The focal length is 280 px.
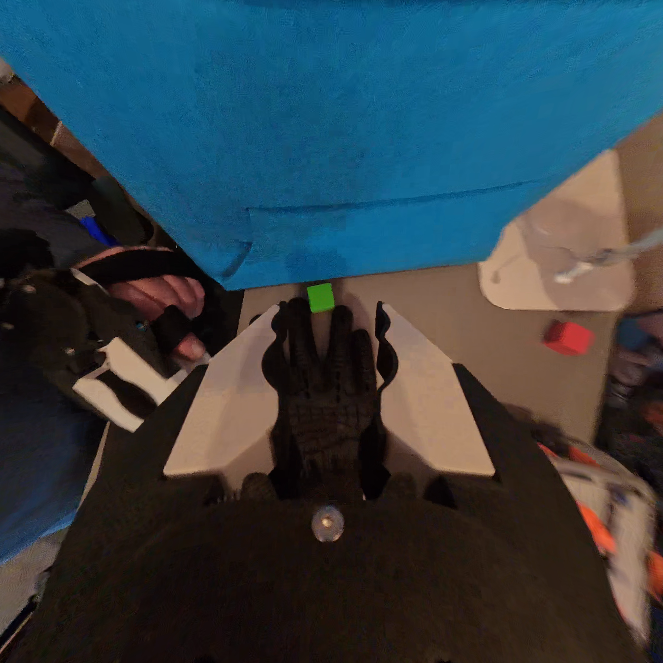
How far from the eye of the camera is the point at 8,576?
1.21 m

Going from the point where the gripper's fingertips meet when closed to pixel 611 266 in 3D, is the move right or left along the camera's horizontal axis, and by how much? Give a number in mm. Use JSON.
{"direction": "right", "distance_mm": 315}

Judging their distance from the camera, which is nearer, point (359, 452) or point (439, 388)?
point (439, 388)

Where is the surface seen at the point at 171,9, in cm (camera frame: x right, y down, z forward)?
(-4.0, -8.1, 7.0)

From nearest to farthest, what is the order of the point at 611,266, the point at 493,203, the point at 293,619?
the point at 293,619
the point at 493,203
the point at 611,266

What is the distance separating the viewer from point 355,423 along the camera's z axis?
0.885 ft

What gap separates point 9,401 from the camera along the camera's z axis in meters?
0.21

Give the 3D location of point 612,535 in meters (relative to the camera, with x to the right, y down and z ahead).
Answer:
(0.175, 0.127, 0.173)

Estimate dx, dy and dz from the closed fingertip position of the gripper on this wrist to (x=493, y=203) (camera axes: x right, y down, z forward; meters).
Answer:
(0.105, -0.069, 0.029)

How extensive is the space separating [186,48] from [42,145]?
1115 mm

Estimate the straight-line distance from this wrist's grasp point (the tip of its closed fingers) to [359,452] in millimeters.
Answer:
181

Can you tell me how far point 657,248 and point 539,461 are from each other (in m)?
0.43

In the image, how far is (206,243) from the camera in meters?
0.18

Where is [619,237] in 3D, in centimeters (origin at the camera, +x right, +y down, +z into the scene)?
(33.1, -10.8, 31.9)

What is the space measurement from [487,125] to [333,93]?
7.0cm

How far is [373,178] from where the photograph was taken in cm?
13.5

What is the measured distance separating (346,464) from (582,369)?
27.4cm

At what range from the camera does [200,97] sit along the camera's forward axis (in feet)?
0.30

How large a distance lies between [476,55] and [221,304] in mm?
268

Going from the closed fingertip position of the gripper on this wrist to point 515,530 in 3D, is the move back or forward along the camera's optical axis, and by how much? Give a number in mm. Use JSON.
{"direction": "back", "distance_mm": 100}

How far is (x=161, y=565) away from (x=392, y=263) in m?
0.24

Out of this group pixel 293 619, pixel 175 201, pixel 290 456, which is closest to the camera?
pixel 293 619

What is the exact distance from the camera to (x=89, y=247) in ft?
0.85

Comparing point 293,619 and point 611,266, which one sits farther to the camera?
point 611,266

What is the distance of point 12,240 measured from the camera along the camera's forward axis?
172mm

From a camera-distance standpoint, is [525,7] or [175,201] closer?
[525,7]

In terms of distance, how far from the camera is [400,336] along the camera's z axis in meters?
0.11
